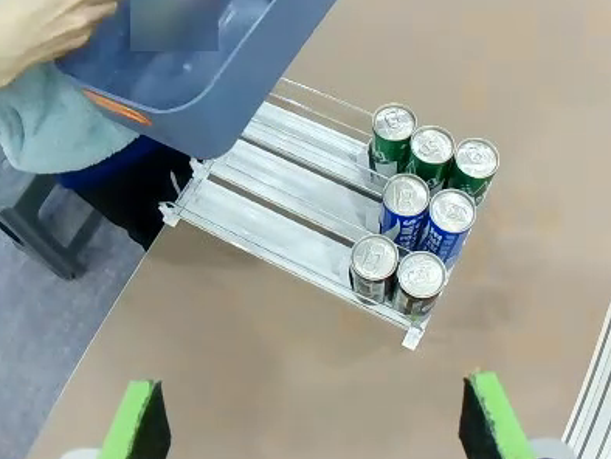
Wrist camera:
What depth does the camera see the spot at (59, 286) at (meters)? 1.700 meters.
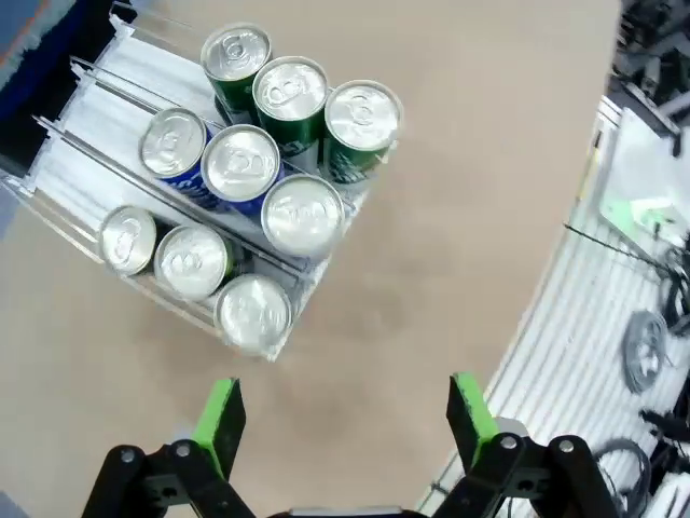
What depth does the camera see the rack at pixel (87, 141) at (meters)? 0.362 meters.
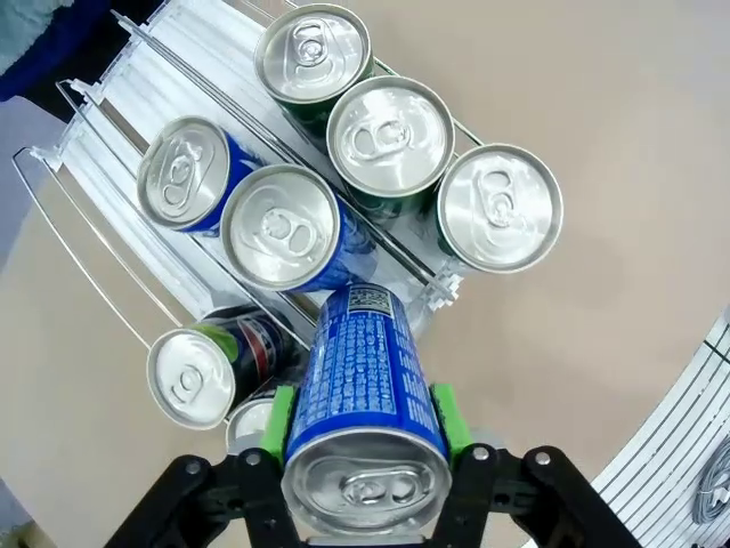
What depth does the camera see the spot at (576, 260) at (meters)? 0.292 meters.
